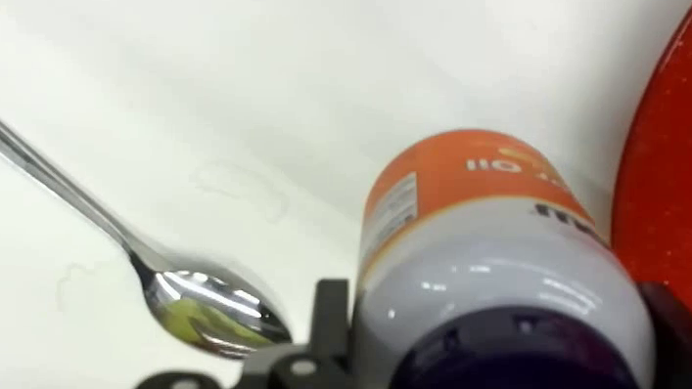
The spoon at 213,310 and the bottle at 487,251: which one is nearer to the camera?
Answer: the bottle
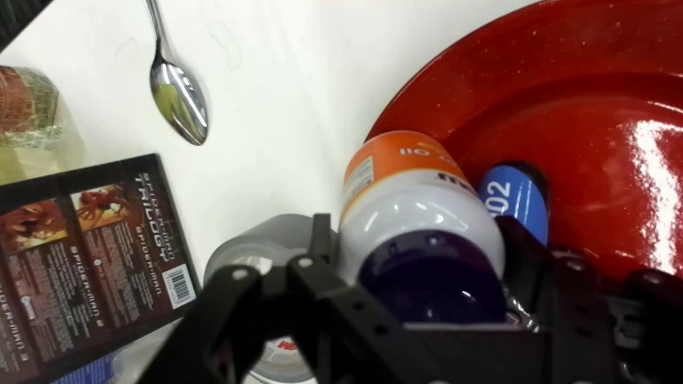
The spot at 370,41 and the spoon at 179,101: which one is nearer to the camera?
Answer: the spot at 370,41
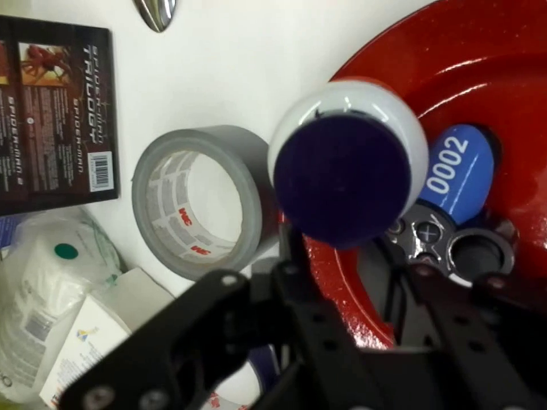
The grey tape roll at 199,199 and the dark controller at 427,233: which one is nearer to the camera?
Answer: the dark controller
